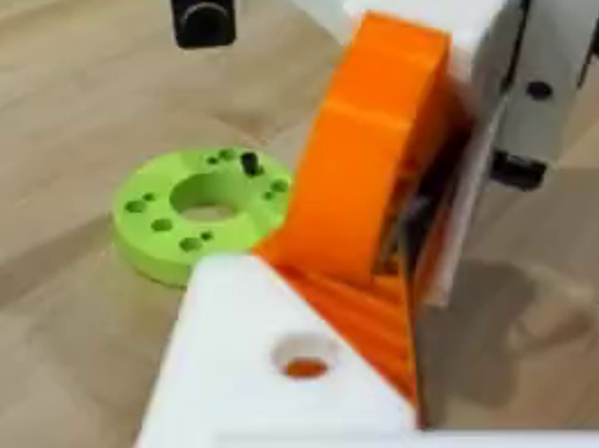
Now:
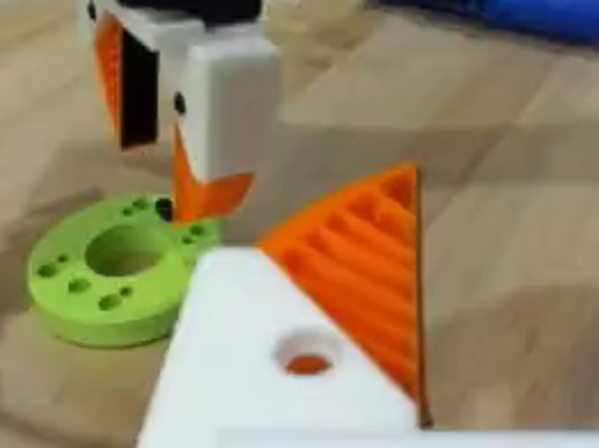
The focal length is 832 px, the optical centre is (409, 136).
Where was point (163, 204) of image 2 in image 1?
[248, 158]
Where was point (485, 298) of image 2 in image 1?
[552, 290]
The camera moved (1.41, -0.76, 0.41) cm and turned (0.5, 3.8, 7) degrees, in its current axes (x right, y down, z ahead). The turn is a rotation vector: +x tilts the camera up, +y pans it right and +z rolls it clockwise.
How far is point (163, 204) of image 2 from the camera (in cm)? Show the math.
Same point in image 1: (248, 158)
Lens distortion: small
Corrected for the turn = (248, 158) rotated by (-0.5, -3.8, -7) degrees = (194, 189)
Disparity in x = 194 - 163 = 31 px
Pixels from centre = 194 - 409 = -215 px
Depth = (focal length * move right - pixels from centre * move ahead) / disparity = (832 * 1.41 - (-215) * 0.41) / 31 = (1173.12 - (-88.15)) / 31 = 1261.27 / 31 = 40.7 cm
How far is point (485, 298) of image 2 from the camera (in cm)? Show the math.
Same point in image 1: (552, 290)
Lens distortion: small
Corrected for the turn = (552, 290) rotated by (-0.5, -3.8, -7) degrees = (514, 281)
Disparity in x = 514 - 485 = 29 px
Pixels from centre = 514 - 409 = 105 px
Depth = (focal length * move right - pixels from centre * move ahead) / disparity = (832 * 1.41 - 105 * 0.41) / 29 = (1173.12 - 43.05) / 29 = 1130.07 / 29 = 39.0 cm
